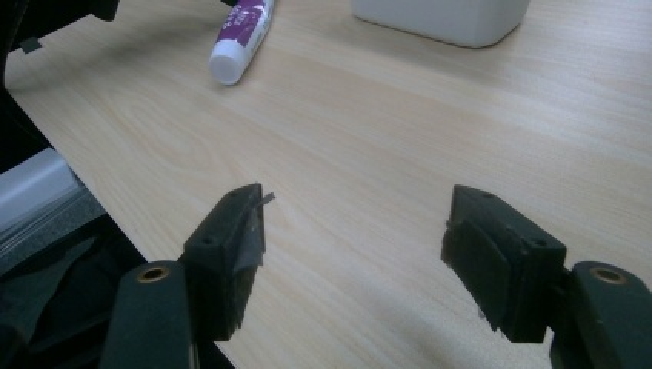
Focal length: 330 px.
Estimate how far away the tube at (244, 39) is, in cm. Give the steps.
Real size ≈ 3.2 cm
Endpoints: (222, 29), (257, 46)
Size in pixels = √((257 − 222)² + (46 − 29)²) = 39 px
Distance from the camera = focal length × real size ÷ size in pixels = 330 × 3.2 ÷ 39 = 27.1 cm
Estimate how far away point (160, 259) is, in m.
0.18
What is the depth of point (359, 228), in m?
0.17
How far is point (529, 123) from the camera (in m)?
0.20
